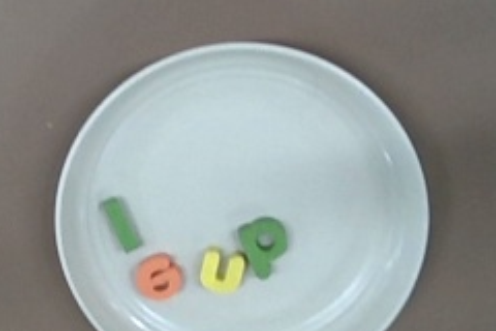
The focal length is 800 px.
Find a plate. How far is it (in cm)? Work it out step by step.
Position in the image: (226, 135)
Endpoints: (56, 218), (428, 218)
Span in the image = 428 - 56 = 372 px
Physical span ≈ 19.7 cm
Depth = focal length · physical span / span in the image = 800 · 19.7 / 372 = 42.4 cm
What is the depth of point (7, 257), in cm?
46.5
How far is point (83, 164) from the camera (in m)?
0.428
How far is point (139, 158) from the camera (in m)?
0.438
